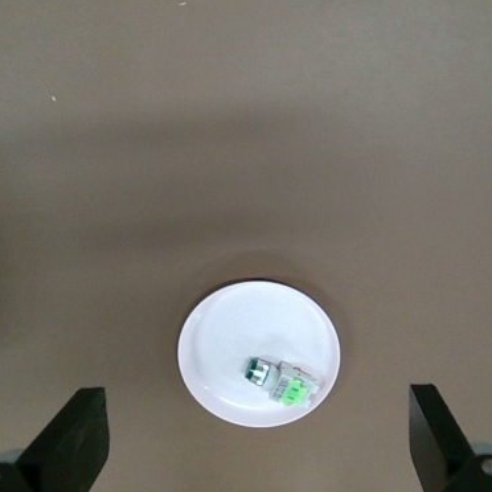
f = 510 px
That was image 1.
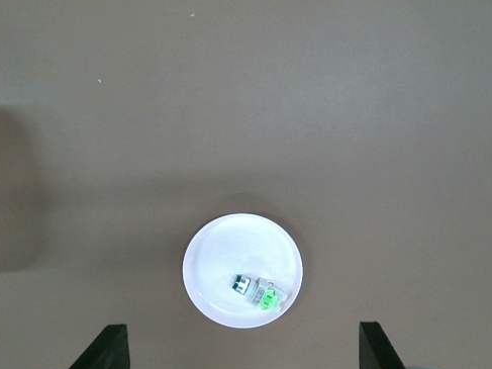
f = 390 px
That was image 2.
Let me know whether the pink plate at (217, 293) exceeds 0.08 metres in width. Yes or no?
Yes.
